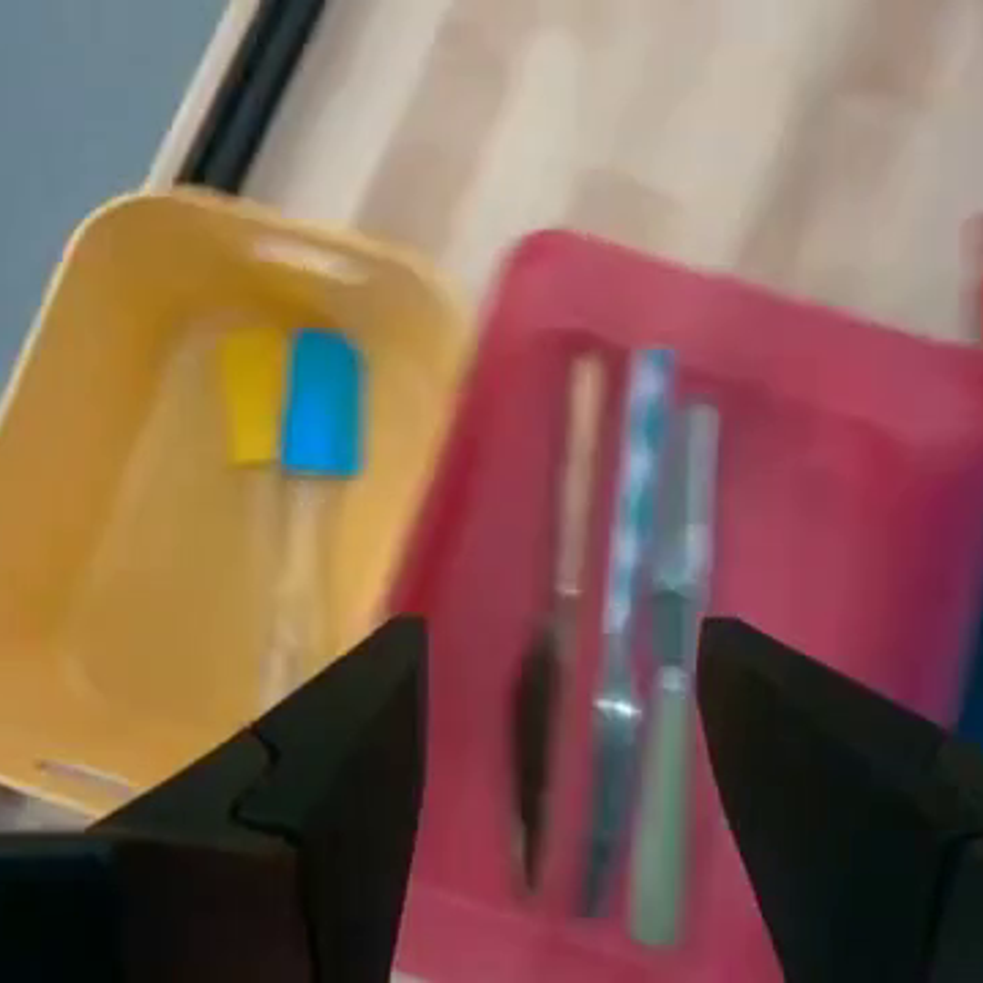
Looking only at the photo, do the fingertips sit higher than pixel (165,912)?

yes

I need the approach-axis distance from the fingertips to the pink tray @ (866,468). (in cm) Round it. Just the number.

25

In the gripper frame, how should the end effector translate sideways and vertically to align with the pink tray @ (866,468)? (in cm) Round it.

15 to the right, 6 down

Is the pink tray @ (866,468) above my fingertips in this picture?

yes

